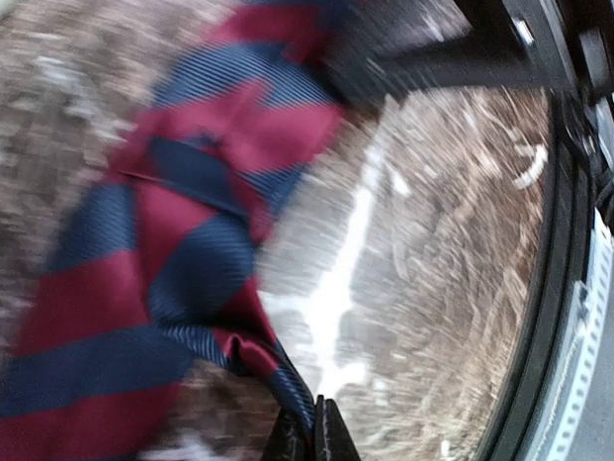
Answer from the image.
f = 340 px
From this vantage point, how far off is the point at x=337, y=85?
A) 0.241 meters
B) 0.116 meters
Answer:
B) 0.116 meters
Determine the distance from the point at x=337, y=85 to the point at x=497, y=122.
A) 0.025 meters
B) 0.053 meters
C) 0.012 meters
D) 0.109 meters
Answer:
D) 0.109 meters
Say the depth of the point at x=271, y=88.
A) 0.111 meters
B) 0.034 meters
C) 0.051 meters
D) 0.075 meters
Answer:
A) 0.111 meters
